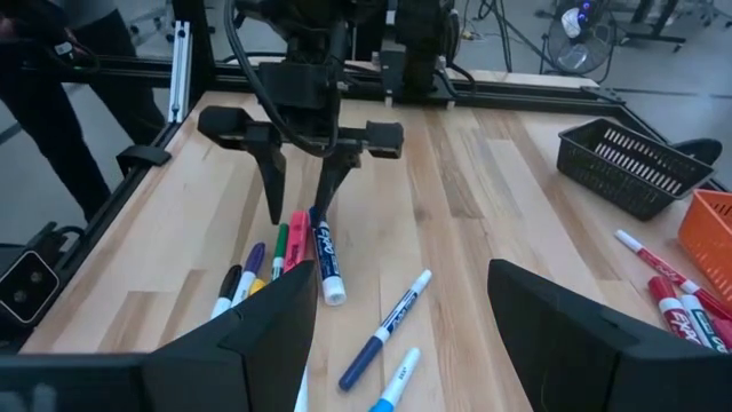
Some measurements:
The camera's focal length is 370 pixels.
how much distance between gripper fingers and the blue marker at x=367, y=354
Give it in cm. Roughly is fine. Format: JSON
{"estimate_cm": 20}
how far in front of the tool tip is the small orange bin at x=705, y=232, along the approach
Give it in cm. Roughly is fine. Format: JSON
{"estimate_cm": 26}
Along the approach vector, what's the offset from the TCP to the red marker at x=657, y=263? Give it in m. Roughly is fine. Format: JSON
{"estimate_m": 0.25}
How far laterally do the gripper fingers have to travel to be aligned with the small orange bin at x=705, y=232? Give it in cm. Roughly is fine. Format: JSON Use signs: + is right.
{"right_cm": 34}
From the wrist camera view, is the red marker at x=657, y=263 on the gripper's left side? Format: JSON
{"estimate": false}
